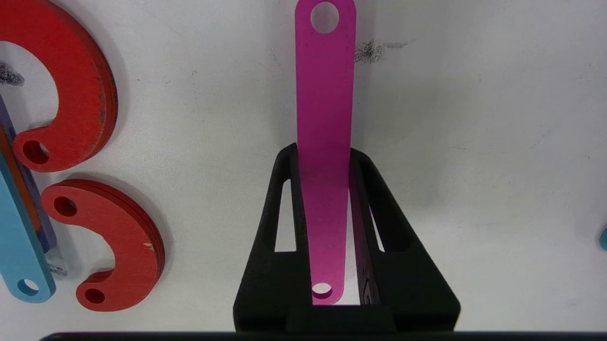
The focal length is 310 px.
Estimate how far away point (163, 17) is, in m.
0.110
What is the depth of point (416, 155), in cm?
12.6
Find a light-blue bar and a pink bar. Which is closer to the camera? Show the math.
Light-blue bar: pixel (19, 237), depth ≈ 13.2 cm
Pink bar: pixel (325, 94), depth ≈ 10.0 cm
Comparison: 10.0 < 13.2
Closer: pink bar
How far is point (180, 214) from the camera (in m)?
0.140
